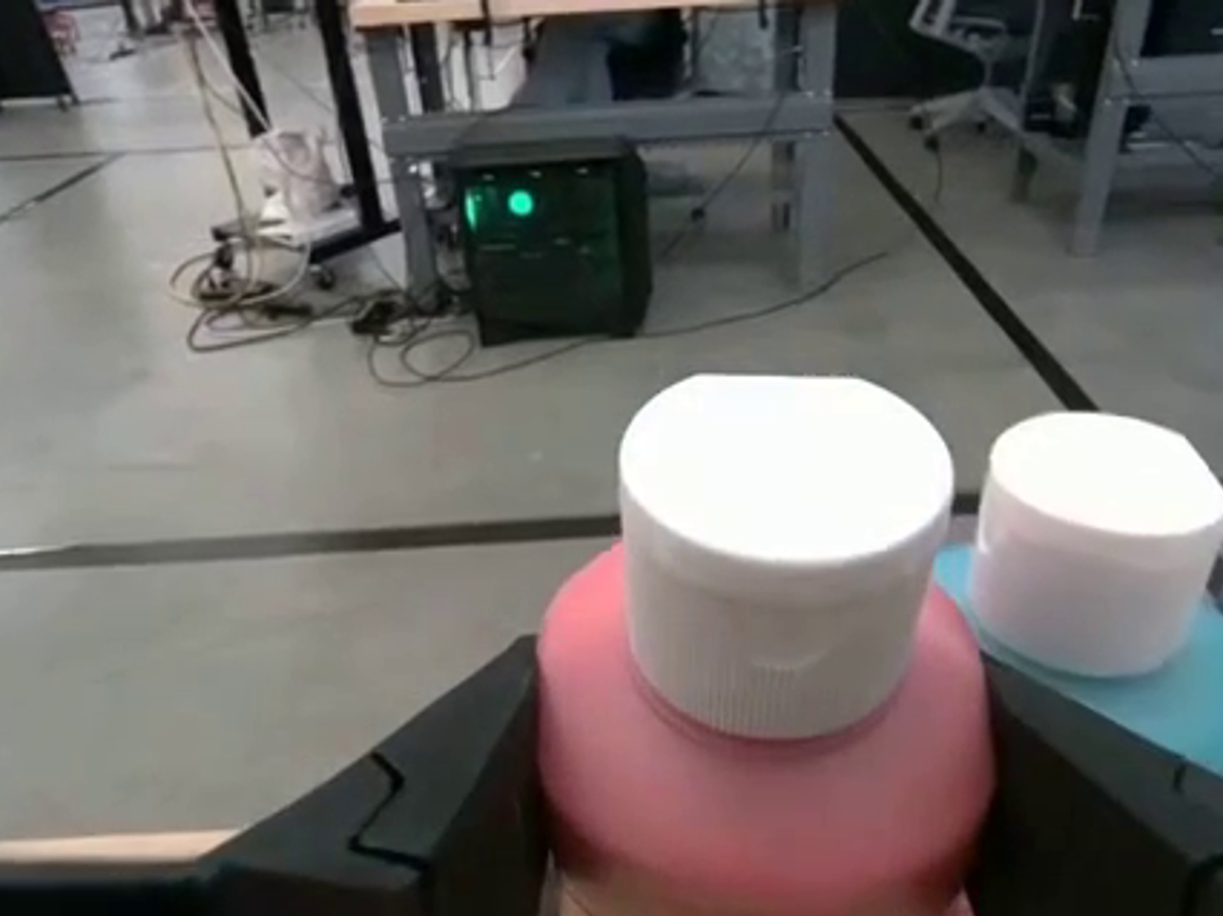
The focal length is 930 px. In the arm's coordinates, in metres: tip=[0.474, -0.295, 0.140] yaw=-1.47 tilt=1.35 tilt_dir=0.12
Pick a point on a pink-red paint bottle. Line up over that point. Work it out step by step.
Pink-red paint bottle: at (759, 759)
Spot straight below the gripper: (747, 679)
Error right in the picture ~ 0.000 m
Error up in the picture ~ -0.023 m
Picture right, in the arm's axes = (cos(yaw), sin(yaw)) = (cos(-1.47), sin(-1.47)) = (0.101, -0.995)
Picture up, in the arm's axes = (-sin(yaw), cos(yaw)) = (0.995, 0.101)
Move = error right * picture right + error up * picture up = 0.000 * (0.101, -0.995) + (-0.023) * (0.995, 0.101) = (-0.023, -0.002) m
New position = tip + move = (0.474, -0.295) + (-0.023, -0.002) = (0.451, -0.297) m
Distance to move = sqrt((-0.023)**2 + (-0.002)**2) = 0.023 m
Lined up before moving (within 0.02 m)? 0.023 >= 0.02, so no
